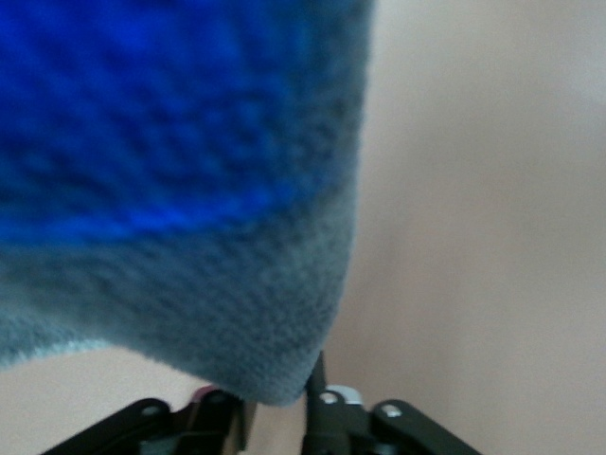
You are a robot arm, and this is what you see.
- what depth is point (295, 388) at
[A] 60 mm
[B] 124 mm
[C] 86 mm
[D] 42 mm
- B
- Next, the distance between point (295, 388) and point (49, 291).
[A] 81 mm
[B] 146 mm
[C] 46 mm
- A
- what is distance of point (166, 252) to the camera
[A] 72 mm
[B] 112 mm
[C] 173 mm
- A
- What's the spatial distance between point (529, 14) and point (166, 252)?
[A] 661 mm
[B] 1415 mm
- A
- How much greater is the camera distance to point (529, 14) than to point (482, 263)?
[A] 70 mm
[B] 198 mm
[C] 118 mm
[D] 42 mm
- B
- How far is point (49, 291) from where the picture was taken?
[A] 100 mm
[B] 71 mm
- B
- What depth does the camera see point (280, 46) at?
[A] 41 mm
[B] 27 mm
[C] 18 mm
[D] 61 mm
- D
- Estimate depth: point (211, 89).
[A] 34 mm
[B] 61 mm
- B
